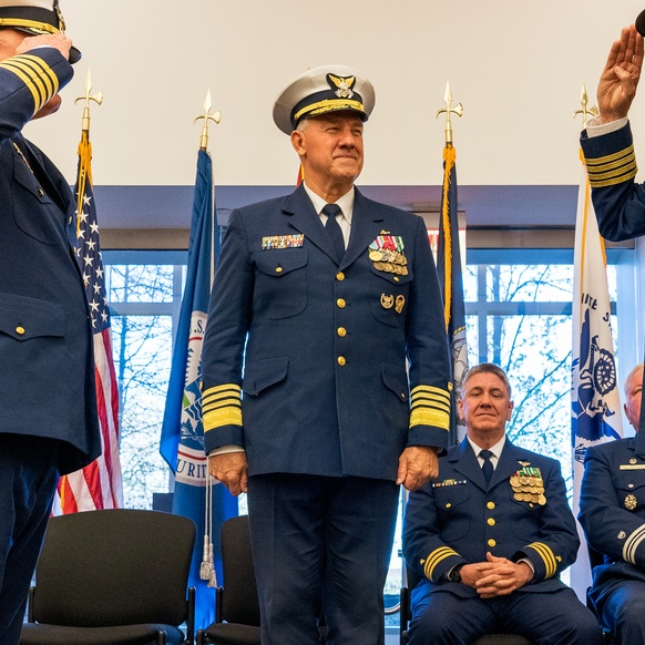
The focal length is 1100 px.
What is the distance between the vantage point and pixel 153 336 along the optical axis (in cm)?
513

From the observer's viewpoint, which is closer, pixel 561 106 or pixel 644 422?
pixel 644 422

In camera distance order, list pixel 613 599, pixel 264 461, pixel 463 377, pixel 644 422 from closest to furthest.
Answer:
pixel 644 422
pixel 264 461
pixel 613 599
pixel 463 377

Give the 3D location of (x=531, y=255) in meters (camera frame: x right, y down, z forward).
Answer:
(0.97, -0.31, 5.10)

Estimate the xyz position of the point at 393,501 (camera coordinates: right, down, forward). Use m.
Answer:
(0.18, 0.45, 2.72)

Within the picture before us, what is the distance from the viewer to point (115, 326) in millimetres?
5123

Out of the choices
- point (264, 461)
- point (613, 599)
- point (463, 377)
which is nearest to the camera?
point (264, 461)

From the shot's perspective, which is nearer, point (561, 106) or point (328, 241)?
point (328, 241)

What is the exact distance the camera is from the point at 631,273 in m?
5.03

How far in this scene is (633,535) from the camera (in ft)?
11.3

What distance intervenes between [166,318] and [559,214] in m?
1.85

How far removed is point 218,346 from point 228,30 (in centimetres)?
236

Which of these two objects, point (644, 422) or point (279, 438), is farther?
point (279, 438)

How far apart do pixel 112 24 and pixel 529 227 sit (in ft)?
6.65

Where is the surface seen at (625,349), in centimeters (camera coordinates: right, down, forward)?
(137, 12, 493)

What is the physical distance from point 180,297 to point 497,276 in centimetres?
147

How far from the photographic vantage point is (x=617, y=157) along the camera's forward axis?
8.02 ft

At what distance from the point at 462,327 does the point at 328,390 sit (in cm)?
171

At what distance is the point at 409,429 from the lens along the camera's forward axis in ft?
8.95

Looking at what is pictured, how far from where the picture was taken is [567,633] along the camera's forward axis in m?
3.16

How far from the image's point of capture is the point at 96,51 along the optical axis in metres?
4.75

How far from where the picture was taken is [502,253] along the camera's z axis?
5098mm

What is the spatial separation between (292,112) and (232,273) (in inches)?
18.2
